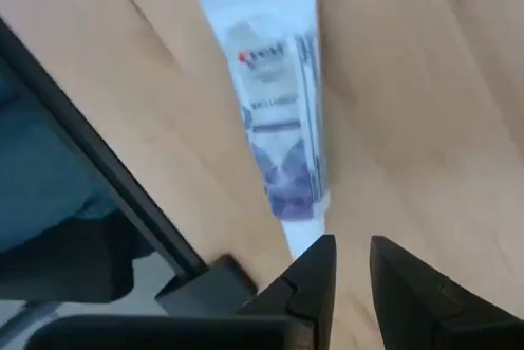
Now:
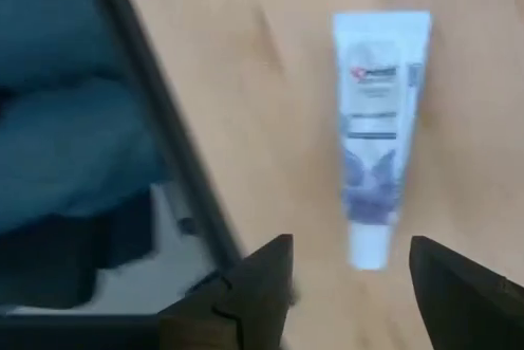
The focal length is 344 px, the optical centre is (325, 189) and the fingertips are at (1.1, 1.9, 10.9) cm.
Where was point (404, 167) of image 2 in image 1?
[318, 153]
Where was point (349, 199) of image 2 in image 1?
[270, 196]
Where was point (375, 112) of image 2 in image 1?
[274, 99]
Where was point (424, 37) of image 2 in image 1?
out of view
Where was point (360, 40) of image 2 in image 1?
[237, 20]
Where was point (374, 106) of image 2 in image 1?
[271, 92]
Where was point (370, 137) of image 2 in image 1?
[274, 129]
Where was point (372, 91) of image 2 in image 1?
[264, 76]
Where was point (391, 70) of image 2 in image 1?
[278, 48]
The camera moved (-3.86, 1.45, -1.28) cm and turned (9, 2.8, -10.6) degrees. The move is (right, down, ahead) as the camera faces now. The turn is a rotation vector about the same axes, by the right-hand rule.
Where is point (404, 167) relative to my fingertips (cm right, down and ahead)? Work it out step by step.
Same point in image 1: (318, 153)
Lens distortion: small
Corrected for the turn = (318, 153) rotated by (-9, -2.8, 10.6) degrees = (303, 205)
Shift in x = 303 - 404 = -101 px
Pixels from centre = 303 - 325 = -22 px
Depth = (focal length * move right - pixels from centre * move ahead) / shift = (344 * (-3.86) - (-22) * (-1.28)) / (-101) = (-1327.84 - 28.16) / (-101) = -1356 / (-101) = 13.4 cm
Right of the camera = (x - centre x) * depth / focal length = (404 - 325) * 13.4 / 344 = 3.1 cm
Down from the camera = (y - centre y) * depth / focal length = (167 - 189) * 13.4 / 344 = -0.9 cm
Offset = (right, down, depth) - fingertips = (3.1, -0.9, 13.4) - (1.1, 1.9, 10.9) = (2.0, -2.8, 2.5) cm
Between the fingers? no
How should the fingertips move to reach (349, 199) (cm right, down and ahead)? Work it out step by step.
Same point in image 1: (270, 196)
Lens distortion: small
Corrected for the turn = (270, 196) rotated by (-9, -2.8, 10.6) degrees = (246, 239)
Shift in x = 246 - 349 = -103 px
Pixels from centre = 246 - 325 = -79 px
Depth = (focal length * move right - pixels from centre * move ahead) / shift = (344 * (-3.86) - (-79) * (-1.28)) / (-103) = (-1327.84 - 101.12) / (-103) = -1428.96 / (-103) = 13.9 cm
Right of the camera = (x - centre x) * depth / focal length = (349 - 325) * 13.9 / 344 = 1.0 cm
Down from the camera = (y - centre y) * depth / focal length = (199 - 189) * 13.9 / 344 = 0.4 cm
Offset = (right, down, depth) - fingertips = (1.0, 0.4, 13.9) - (1.1, 1.9, 10.9) = (-0.1, -1.5, 3.0) cm
Between the fingers? no
